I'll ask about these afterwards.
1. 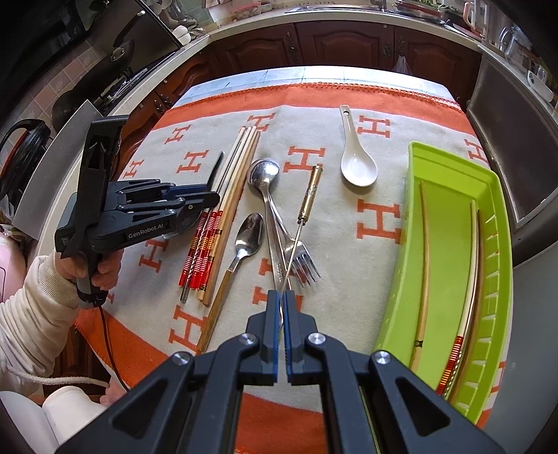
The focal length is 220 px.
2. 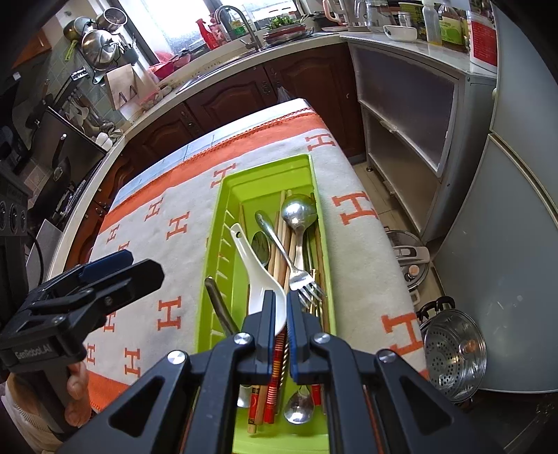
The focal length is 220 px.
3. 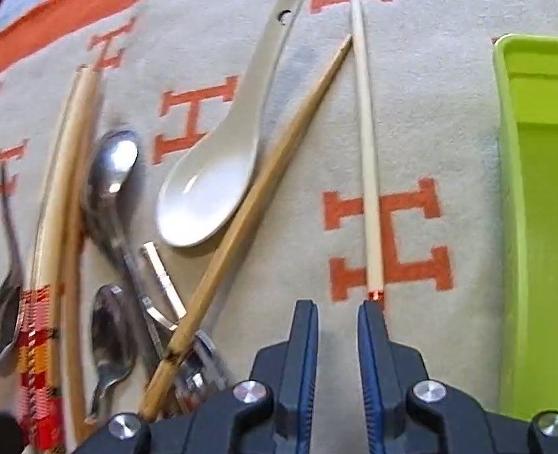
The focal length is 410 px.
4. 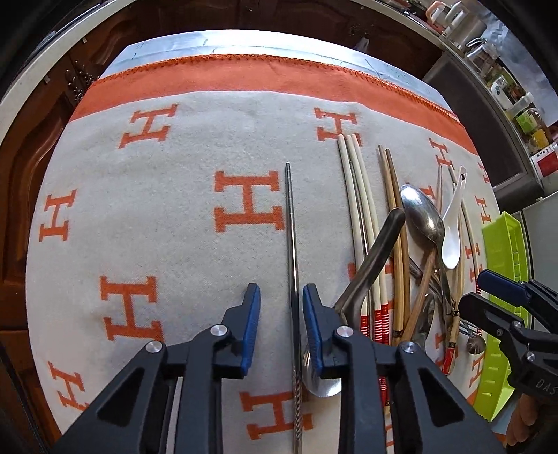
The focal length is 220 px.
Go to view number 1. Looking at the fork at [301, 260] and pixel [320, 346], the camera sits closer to pixel [320, 346].
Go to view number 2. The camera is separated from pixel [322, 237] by 7 inches.
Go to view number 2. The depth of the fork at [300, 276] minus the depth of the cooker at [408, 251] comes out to -18 inches.
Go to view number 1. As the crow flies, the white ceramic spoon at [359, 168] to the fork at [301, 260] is 5 inches.
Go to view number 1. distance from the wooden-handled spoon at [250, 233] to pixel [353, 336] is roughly 5 inches
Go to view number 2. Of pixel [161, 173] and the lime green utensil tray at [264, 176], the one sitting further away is pixel [161, 173].
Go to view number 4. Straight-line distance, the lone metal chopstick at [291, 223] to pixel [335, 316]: 3 inches.
